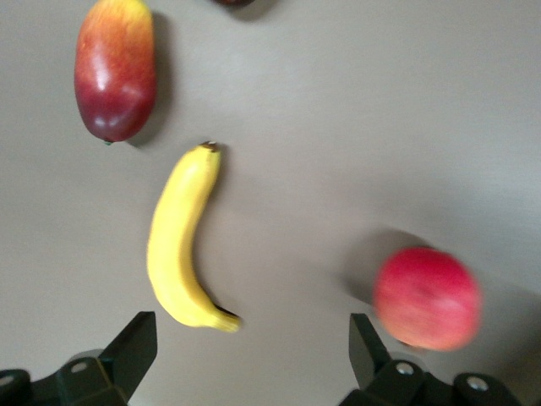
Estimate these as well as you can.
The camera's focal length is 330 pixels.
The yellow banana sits 6.4 in from the gripper's fingertips.
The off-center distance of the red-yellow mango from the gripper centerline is 4.6 in to the left.
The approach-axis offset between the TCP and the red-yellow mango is 4.4 in.
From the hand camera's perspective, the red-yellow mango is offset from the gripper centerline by 6.4 in up.
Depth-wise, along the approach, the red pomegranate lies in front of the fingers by 2.7 in.
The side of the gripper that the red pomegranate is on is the right.
